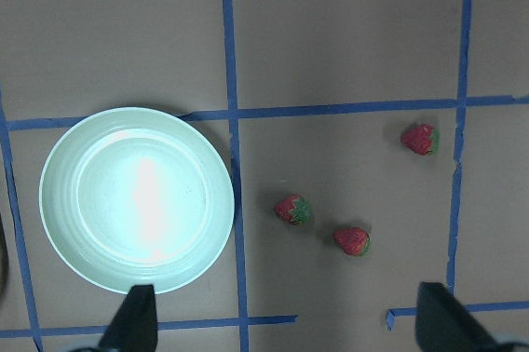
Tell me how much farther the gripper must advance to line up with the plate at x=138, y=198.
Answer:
approximately 11.8 inches
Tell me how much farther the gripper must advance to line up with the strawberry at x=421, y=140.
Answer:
approximately 11.4 inches
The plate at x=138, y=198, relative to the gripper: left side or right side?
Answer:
left
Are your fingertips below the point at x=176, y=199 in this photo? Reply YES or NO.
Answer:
YES
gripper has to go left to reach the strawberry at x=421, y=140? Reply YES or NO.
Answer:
NO
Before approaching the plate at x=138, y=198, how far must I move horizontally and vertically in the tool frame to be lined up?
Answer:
5.6 inches to the left; 1.3 inches down
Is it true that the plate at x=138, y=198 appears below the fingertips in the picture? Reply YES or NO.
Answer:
NO
